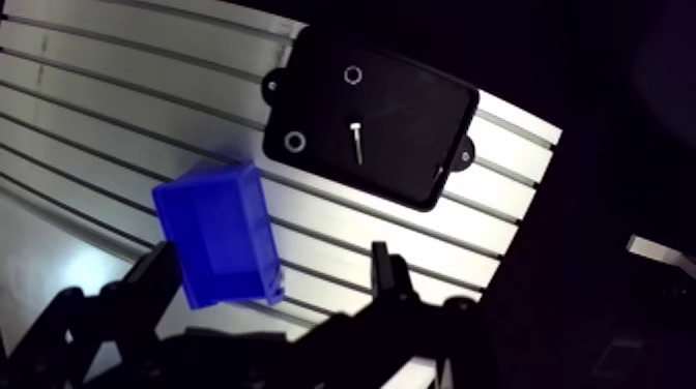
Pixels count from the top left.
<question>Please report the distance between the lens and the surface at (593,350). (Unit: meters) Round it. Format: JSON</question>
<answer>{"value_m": 1.66}</answer>
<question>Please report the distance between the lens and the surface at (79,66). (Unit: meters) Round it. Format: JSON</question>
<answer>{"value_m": 0.41}</answer>
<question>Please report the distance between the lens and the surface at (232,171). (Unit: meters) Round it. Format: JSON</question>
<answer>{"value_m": 0.38}</answer>
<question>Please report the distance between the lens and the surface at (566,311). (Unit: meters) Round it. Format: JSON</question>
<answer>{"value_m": 1.57}</answer>
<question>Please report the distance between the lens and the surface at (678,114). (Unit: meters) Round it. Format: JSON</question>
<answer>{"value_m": 0.80}</answer>
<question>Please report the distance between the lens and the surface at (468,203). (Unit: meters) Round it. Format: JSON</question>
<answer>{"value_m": 0.45}</answer>
